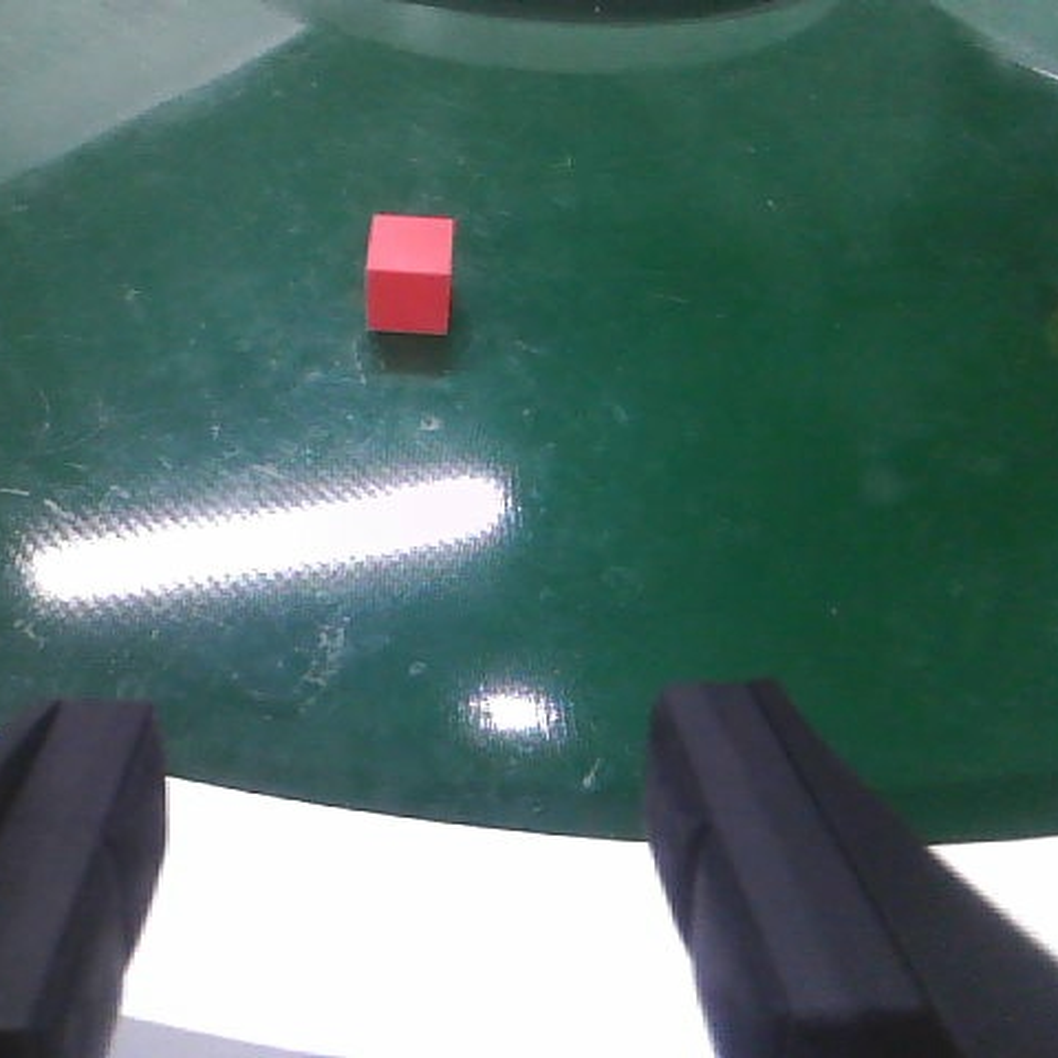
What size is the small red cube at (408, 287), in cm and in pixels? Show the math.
Real span ≈ 4.7 cm
Opposite edges: (406, 331), (412, 216)
Span in pixels = √((412 − 406)² + (331 − 216)²) = 115 px
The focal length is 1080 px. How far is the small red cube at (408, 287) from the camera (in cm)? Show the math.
Distance from the camera = focal length × real span ÷ span in pixels = 1080 × 4.7 ÷ 115 = 44.1 cm
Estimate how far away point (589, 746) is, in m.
0.35
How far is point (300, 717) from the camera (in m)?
0.35
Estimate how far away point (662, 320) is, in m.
0.47
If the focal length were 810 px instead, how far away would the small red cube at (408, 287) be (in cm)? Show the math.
Distance from the camera = focal length × real span ÷ span in pixels = 810 × 4.7 ÷ 115 = 33.1 cm
